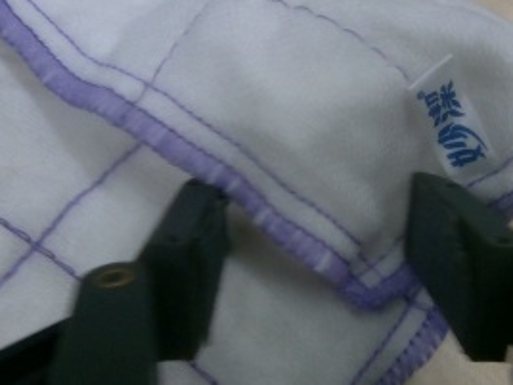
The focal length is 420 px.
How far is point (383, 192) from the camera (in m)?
0.09
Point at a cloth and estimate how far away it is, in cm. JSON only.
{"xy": [98, 73], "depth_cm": 9.9}
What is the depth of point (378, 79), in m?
0.09
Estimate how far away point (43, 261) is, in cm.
10.6
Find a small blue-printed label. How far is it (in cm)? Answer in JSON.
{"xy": [460, 146], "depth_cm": 9.1}
